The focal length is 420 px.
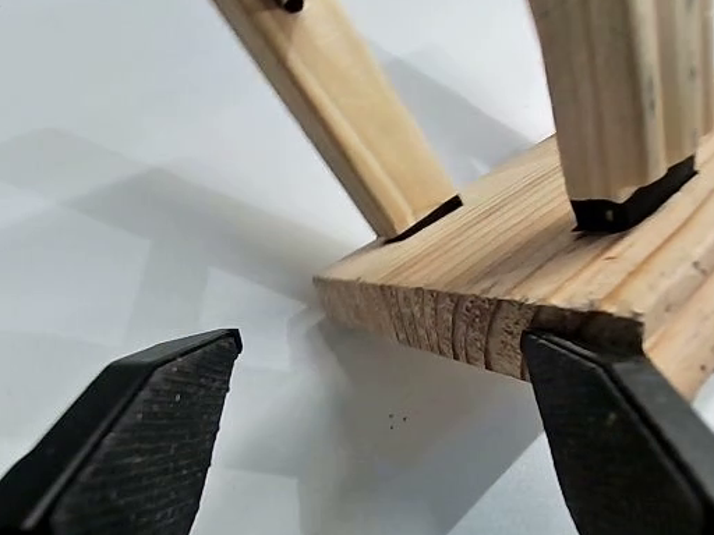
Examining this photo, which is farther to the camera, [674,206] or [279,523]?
[279,523]

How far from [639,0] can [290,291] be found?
15.9 centimetres

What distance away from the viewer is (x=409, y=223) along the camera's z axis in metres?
0.176

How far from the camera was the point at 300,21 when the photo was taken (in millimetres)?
172

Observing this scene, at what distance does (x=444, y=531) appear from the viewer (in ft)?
0.488

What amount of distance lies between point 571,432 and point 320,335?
132mm

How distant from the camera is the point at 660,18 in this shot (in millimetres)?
85

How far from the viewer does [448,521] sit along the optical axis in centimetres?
15.1

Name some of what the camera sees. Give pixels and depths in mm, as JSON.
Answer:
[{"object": "seat board", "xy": [578, 284], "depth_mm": 83}]

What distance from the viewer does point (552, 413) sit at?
0.252 ft

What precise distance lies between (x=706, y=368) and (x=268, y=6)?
17.5 centimetres

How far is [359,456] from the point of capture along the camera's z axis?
0.161 metres

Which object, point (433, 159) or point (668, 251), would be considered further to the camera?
point (433, 159)

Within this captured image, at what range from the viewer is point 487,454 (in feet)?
0.548

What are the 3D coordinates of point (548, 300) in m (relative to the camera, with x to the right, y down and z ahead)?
(0.038, 0.007, 0.082)

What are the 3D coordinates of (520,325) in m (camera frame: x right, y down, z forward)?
(0.035, 0.012, 0.088)

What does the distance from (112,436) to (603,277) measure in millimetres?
88
